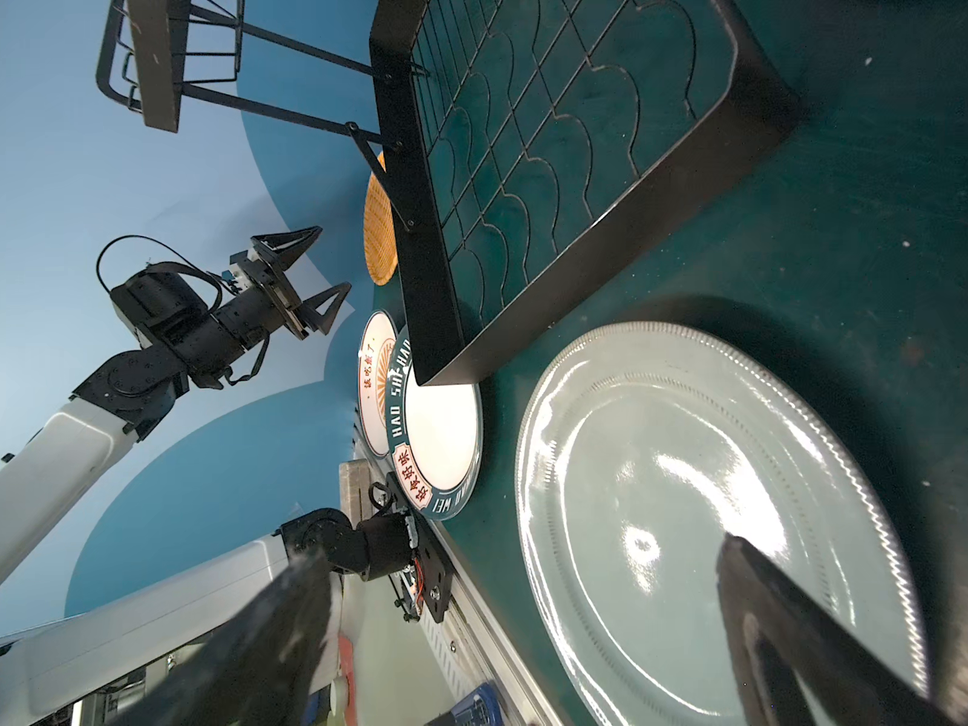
The forward distance from the fingertips along the gripper's pointing direction to the white plate at (x=673, y=449) is 106 mm.
To center on the white plate at (x=673, y=449), the arm must translate right.
